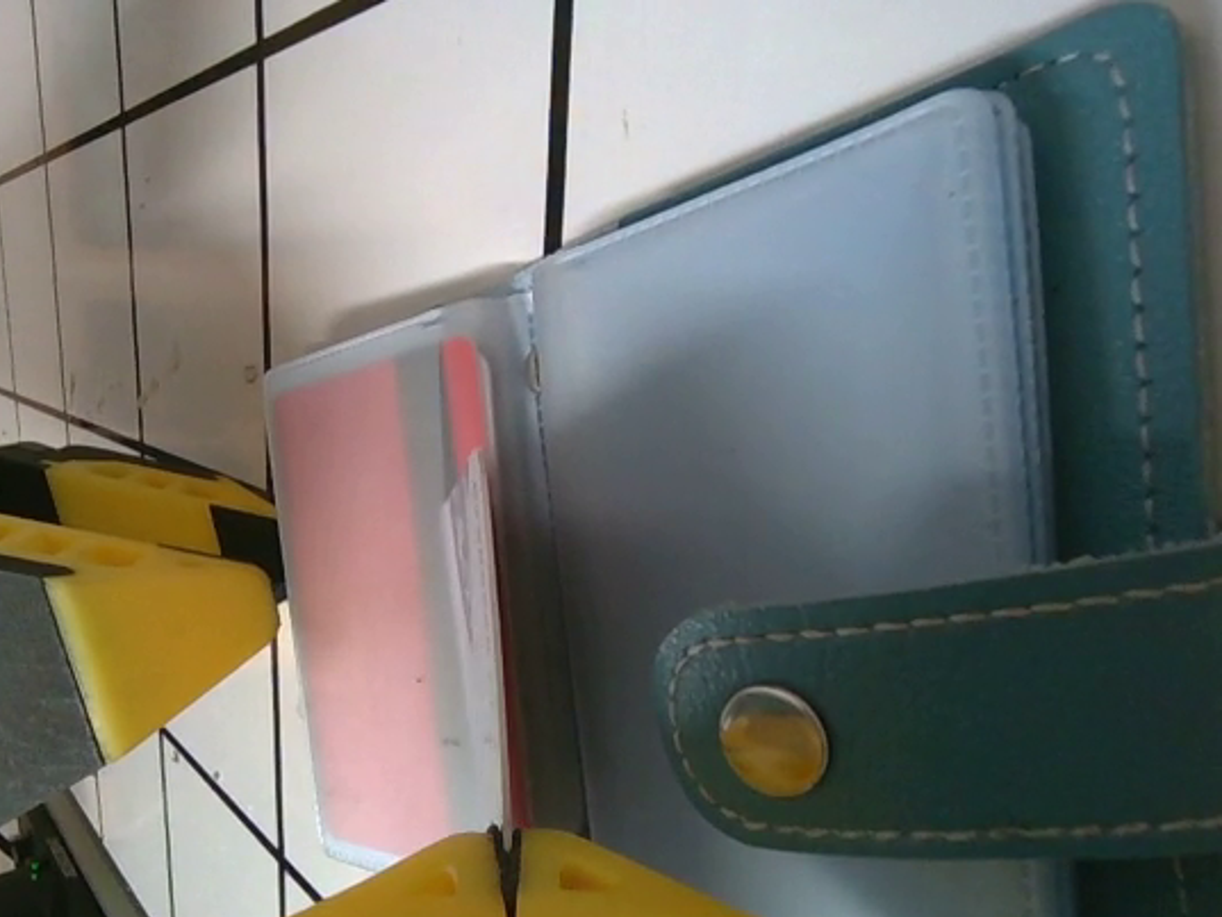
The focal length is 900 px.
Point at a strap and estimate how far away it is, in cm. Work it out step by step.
Pixel: (1011, 749)
Opposite edges: (939, 590), (947, 854)
Size in the image = sqrt((947 - 939)^2 + (854 - 590)^2) = 264 px
Real size ≈ 2.1 cm
Depth = focal length * real size / size in the image = 900 * 2.1 / 264 = 7.2 cm
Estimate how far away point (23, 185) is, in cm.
38.1
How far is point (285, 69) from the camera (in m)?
0.187
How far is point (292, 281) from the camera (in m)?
0.197
